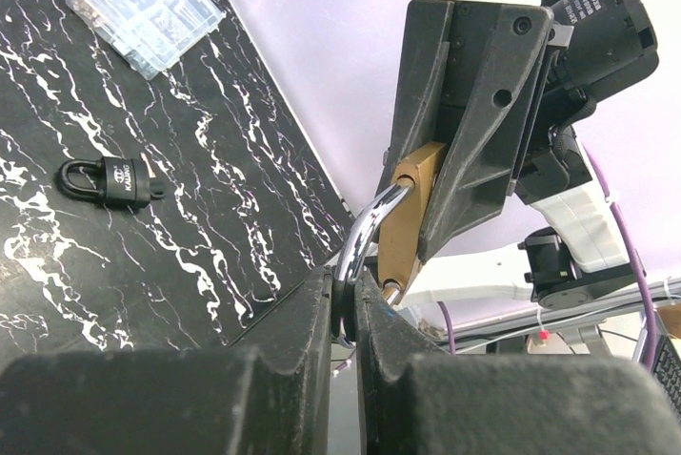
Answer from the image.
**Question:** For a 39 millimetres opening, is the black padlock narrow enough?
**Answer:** No

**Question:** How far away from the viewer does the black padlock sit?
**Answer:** 463 millimetres

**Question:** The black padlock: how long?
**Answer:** 119 millimetres

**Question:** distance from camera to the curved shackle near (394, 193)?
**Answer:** 168 millimetres

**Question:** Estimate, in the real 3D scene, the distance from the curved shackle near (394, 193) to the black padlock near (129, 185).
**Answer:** 400 millimetres

